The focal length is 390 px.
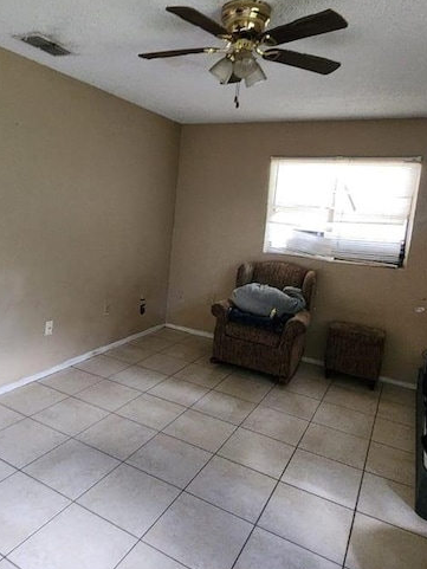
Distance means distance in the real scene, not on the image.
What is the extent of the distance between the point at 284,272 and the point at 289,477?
204 cm

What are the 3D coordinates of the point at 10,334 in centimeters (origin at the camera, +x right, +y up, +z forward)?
(-150, -35, 276)

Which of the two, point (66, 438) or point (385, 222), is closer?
point (66, 438)

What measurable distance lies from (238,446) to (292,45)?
2.38 meters

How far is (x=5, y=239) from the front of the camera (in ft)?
8.46

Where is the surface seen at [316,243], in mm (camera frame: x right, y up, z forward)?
(992, 438, 4072)

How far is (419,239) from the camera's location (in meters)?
3.69

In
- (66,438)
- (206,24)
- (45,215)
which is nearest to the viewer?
(206,24)

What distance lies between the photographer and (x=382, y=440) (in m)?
2.91

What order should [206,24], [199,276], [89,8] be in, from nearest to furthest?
[206,24] < [89,8] < [199,276]

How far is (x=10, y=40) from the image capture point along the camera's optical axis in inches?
85.6

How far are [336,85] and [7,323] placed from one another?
2861 mm

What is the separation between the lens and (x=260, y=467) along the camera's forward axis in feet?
7.94

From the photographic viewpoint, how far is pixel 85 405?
2.79 metres

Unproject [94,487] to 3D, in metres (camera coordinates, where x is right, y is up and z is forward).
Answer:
(-0.62, -1.02, 2.03)

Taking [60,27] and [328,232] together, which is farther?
[328,232]

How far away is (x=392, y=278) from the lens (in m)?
3.83

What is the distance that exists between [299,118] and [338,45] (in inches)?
68.7

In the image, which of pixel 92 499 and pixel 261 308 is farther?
pixel 261 308

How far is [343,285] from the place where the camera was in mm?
3977

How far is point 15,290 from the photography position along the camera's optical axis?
274cm

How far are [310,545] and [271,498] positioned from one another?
292 millimetres

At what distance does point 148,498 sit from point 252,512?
516 mm
